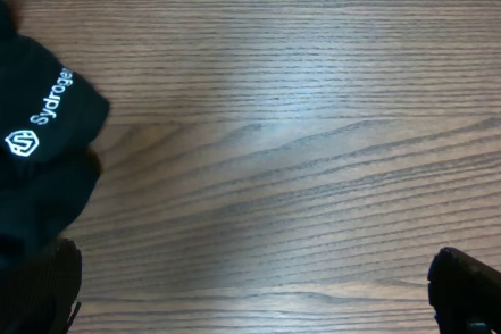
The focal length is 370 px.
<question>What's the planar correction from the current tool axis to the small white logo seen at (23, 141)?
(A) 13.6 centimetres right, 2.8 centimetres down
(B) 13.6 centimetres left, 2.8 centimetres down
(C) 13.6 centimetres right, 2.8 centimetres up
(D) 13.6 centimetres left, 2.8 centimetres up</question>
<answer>(B) 13.6 centimetres left, 2.8 centimetres down</answer>
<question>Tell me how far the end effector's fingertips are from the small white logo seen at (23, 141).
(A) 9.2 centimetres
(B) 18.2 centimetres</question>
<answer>(B) 18.2 centimetres</answer>
